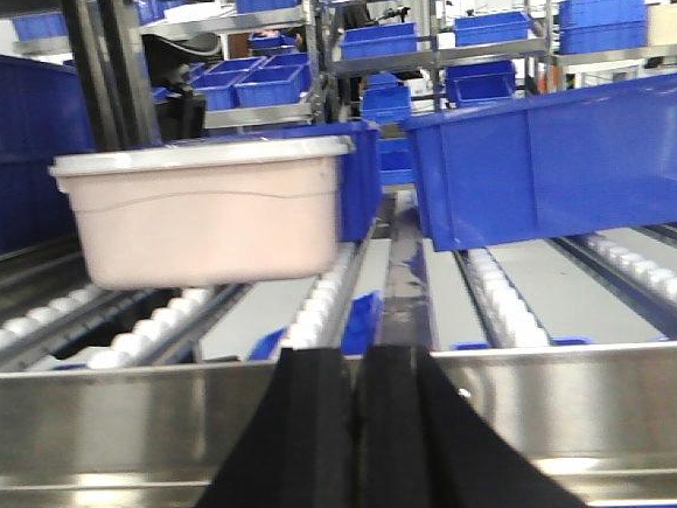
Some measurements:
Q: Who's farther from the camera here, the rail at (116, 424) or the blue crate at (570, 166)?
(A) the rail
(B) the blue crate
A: B
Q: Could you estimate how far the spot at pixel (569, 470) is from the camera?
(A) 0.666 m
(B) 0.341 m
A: B
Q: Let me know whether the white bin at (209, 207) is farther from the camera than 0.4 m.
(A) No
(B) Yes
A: B
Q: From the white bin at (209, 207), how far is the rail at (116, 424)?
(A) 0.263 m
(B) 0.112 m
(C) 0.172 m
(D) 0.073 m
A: A
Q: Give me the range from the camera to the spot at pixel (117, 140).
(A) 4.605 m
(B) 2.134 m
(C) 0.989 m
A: C
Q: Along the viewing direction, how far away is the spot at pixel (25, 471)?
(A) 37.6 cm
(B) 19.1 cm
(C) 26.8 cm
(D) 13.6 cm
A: A
